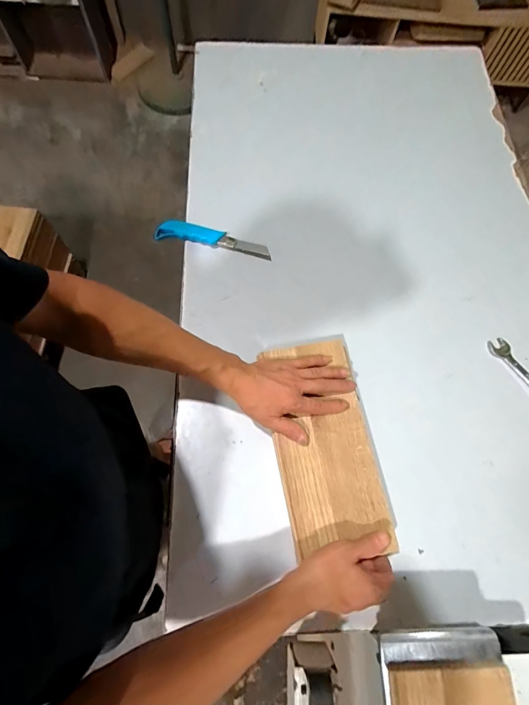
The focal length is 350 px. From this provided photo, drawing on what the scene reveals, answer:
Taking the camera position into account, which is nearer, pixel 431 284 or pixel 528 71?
pixel 431 284

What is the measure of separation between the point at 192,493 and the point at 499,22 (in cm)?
249.0

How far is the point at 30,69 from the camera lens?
1.863 m

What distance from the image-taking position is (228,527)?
50.7 cm

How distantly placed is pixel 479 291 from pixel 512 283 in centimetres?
6.6

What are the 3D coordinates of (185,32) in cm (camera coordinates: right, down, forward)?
(-38.7, -154.2, 171.7)

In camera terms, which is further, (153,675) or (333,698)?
(333,698)

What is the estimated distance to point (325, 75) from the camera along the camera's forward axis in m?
0.903

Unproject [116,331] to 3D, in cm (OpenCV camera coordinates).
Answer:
(-17.1, -2.4, 40.3)

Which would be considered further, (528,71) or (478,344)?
(528,71)

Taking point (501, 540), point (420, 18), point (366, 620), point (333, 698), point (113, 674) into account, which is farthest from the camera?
point (420, 18)

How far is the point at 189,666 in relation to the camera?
1.075 ft

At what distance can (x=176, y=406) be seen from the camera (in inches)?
22.47

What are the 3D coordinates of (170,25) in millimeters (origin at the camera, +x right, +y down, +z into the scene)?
(-455, -1573, 1712)

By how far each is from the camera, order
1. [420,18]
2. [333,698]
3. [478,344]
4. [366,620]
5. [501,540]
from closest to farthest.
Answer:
[333,698] → [366,620] → [501,540] → [478,344] → [420,18]

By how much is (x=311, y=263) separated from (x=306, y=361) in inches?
8.07

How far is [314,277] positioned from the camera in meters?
0.634

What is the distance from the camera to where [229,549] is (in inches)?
19.28

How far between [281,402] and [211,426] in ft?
0.482

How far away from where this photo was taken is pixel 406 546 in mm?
507

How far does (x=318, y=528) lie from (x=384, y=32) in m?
2.249

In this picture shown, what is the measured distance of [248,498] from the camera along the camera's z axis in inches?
20.72

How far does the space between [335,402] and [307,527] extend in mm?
172
